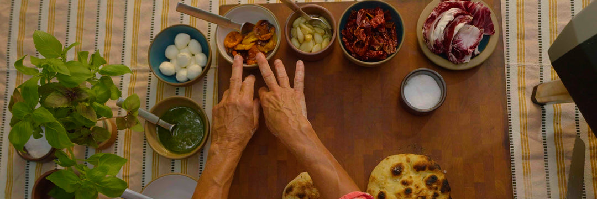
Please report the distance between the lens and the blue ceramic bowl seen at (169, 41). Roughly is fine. It's about 94 cm away.
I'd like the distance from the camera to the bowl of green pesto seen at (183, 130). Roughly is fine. 94 cm from the camera.
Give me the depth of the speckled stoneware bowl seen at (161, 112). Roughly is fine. About 94 cm.
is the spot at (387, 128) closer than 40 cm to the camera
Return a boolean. false
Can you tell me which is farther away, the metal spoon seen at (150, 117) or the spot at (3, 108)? I think the spot at (3, 108).
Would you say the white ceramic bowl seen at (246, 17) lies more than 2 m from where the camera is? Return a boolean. false
